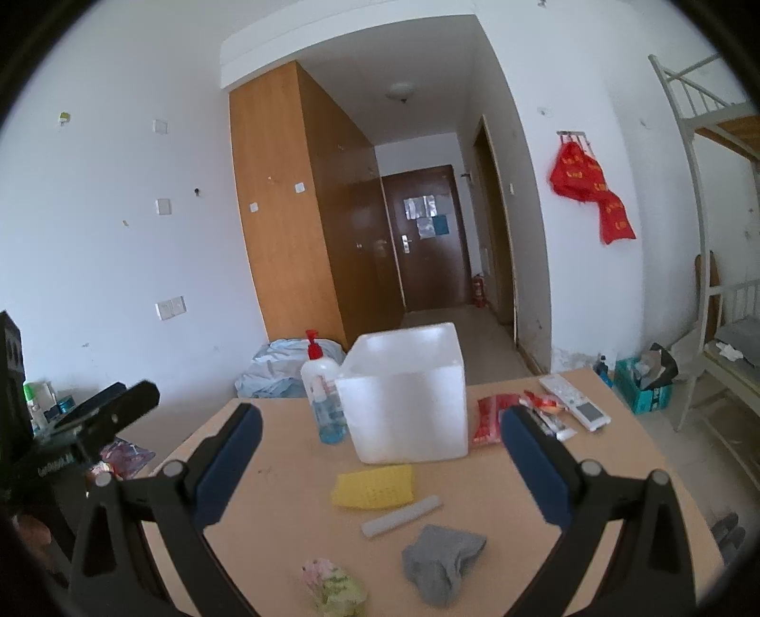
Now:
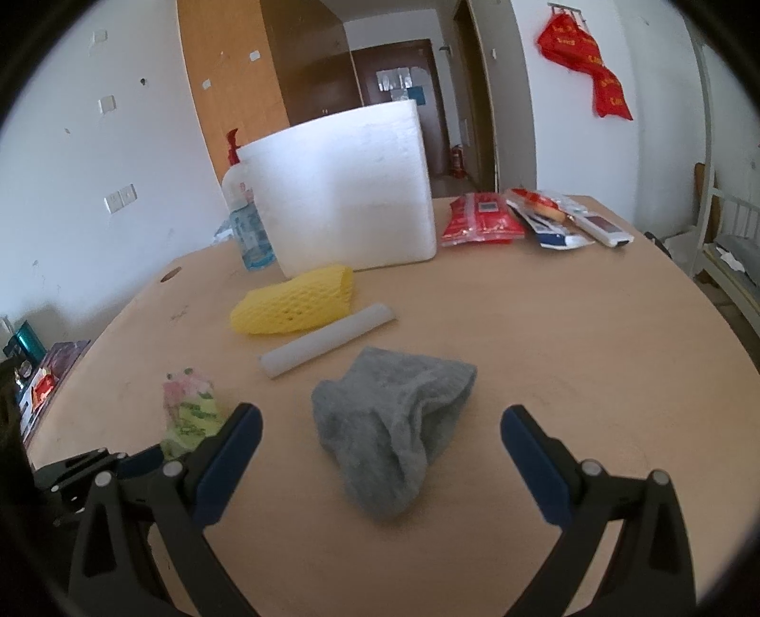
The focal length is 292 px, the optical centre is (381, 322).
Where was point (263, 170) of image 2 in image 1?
[355, 398]
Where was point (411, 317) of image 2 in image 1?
[452, 503]
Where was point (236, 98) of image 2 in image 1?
[282, 228]
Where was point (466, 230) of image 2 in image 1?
[488, 436]
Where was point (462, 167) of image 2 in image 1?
[483, 295]
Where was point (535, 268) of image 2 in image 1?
hidden
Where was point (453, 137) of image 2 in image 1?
[475, 265]
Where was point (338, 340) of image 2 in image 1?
[409, 518]
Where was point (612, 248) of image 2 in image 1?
[593, 432]
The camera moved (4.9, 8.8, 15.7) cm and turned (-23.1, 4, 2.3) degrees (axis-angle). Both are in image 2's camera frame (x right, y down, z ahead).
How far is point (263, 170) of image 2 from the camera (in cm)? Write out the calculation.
Same point in image 1: (355, 398)
Lens distortion: too large to triangulate
Estimated depth ≈ 22.9 cm
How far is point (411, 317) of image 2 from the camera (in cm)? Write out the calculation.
Same point in image 1: (452, 503)
Lens distortion: too large to triangulate
Estimated depth ≈ 22.5 cm
